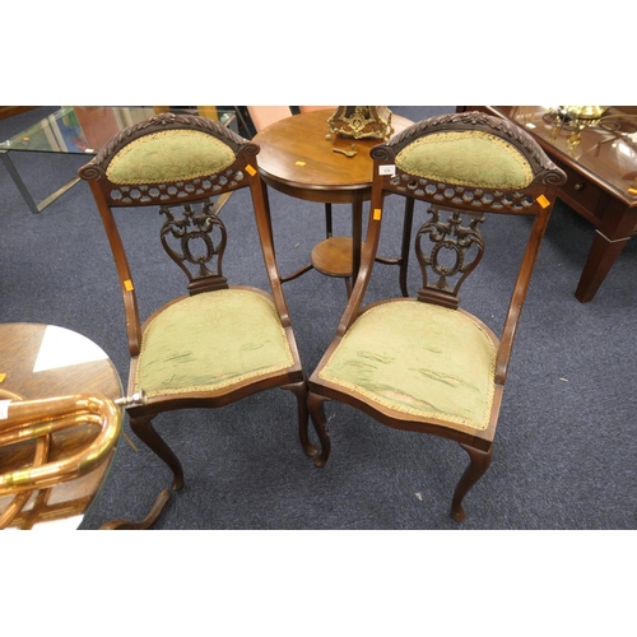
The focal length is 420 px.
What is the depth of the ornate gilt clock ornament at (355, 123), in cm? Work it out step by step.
Edge pixels: (328, 121), (391, 123)
Real size ≈ 26.0 cm
Size in pixels = √((391 − 328)² + (123 − 121)²) = 63 px
Depth = focal length × real size / size in pixels = 420 × 26.0 / 63 = 173.3 cm
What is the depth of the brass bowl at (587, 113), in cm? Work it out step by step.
Edge pixels: (559, 108), (609, 108)
Real size ≈ 26.5 cm
Size in pixels = 609 − 559 = 50 px
Depth = focal length × real size / size in pixels = 420 × 26.5 / 50 = 222.6 cm
